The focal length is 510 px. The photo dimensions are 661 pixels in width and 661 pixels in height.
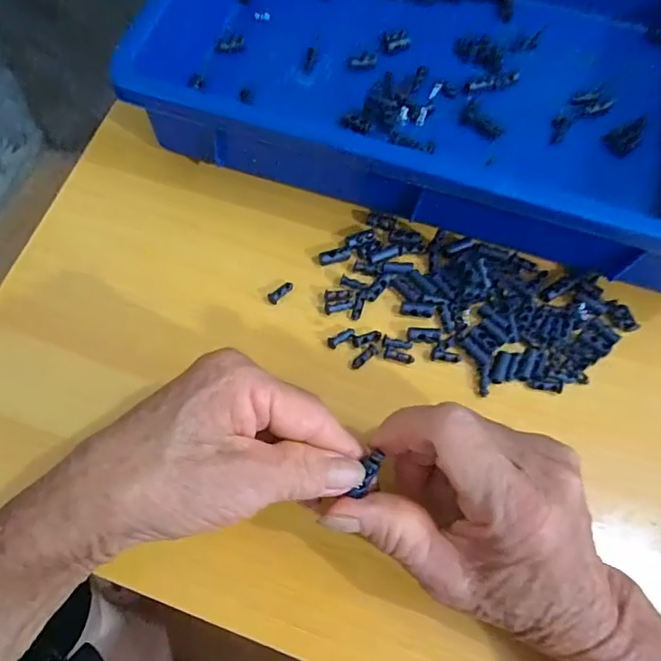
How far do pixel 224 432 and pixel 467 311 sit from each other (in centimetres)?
17.4

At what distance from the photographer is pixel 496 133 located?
363 mm

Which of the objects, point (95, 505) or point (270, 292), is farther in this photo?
point (270, 292)

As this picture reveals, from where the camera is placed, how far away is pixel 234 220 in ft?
1.05

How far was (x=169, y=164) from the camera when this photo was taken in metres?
0.33

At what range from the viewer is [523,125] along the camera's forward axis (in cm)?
36.6

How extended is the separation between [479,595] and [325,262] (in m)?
0.20

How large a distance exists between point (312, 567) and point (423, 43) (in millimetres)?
356

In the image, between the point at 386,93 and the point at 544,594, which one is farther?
the point at 386,93

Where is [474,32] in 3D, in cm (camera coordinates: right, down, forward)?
(9.9, -21.0, 39.8)

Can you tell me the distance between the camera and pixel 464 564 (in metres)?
0.20

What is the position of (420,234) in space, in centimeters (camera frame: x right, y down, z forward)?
(5.3, -5.7, 32.4)

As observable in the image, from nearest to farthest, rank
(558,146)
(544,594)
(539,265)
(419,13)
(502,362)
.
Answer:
(544,594)
(502,362)
(539,265)
(558,146)
(419,13)

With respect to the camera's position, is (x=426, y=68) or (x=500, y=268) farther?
(x=426, y=68)

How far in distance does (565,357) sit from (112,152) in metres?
0.30

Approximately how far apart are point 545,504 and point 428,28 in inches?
13.60

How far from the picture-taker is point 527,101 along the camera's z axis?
14.73 inches

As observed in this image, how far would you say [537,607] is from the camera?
197 mm

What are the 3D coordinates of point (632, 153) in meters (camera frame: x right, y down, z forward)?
(0.190, -0.110, 0.361)

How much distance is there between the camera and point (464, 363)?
0.965ft

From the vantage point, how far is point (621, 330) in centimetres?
31.0

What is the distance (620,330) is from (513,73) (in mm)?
194

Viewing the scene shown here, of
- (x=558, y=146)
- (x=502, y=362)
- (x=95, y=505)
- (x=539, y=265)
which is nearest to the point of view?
(x=95, y=505)
